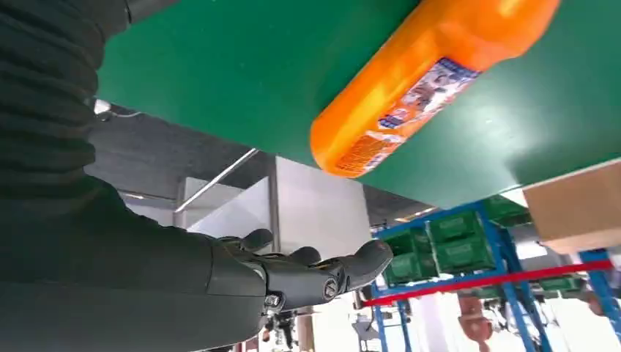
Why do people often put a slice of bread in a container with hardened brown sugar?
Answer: The sugar absorbs moisture from the bread and becomes soft again.
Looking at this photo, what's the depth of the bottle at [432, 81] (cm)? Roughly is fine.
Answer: 24 centimetres
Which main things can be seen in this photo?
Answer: An orange bottle, a green surface, a black robotic hand, a cardboard box and blue shelving with green bins are in view.
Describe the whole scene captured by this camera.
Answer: The view is tilted, with a green surface across the top holding an orange bottle with a printed label. A black mechanical hand and its dark sleeve reach in from the left. Behind them is an indoor space with white panels, a grey floor and blue racks of green bins.
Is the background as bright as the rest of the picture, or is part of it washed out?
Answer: Parts of the background at the bottom are very bright and washed out.
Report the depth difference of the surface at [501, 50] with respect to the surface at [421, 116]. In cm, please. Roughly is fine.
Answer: -6 centimetres
